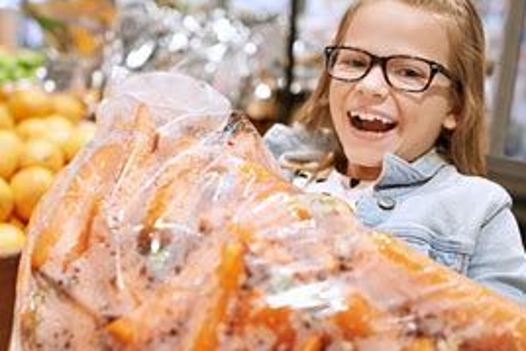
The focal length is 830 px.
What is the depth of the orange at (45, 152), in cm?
192.7
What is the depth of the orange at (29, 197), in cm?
184.2
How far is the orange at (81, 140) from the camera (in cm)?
203.9
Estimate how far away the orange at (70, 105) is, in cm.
226.9
